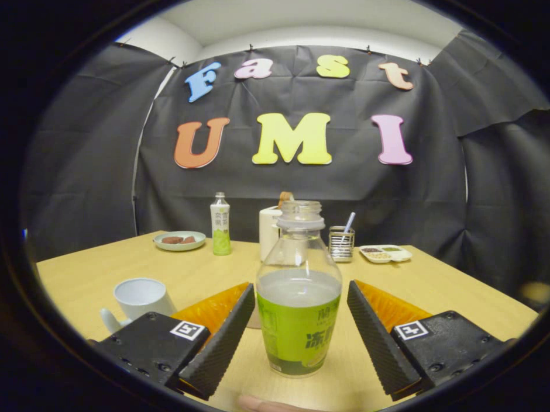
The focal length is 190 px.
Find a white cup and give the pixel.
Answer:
[139, 297]

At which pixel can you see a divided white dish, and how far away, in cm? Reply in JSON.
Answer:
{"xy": [385, 253], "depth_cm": 49.5}

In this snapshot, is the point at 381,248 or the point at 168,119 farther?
the point at 168,119

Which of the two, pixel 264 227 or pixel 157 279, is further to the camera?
pixel 264 227

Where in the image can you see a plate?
[179, 241]

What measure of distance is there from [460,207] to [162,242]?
1312mm

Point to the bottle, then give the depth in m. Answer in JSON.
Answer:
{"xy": [298, 297], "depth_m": 0.103}

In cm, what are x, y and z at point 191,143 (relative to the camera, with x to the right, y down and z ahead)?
(-43.7, -35.8, 83.8)

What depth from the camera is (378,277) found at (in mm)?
361

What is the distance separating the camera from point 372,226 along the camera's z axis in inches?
27.66

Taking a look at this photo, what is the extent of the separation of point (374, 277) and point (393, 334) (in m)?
0.38

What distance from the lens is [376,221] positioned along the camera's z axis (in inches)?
27.50

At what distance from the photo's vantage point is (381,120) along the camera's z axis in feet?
2.25

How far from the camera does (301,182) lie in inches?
29.80

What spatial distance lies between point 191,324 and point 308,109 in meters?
0.93

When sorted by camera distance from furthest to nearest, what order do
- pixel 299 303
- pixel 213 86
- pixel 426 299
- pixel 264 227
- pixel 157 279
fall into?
pixel 213 86 > pixel 264 227 > pixel 157 279 > pixel 426 299 > pixel 299 303

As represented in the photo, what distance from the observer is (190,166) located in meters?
0.83

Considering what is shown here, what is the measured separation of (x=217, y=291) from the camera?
31.4cm

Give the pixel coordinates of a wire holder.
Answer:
[341, 243]

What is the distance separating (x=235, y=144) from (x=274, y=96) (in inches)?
13.79

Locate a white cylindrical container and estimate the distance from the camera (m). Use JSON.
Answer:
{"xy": [268, 232], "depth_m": 0.480}

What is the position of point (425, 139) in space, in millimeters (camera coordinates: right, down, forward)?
(703, -377, 631)

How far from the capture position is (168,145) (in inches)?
33.48
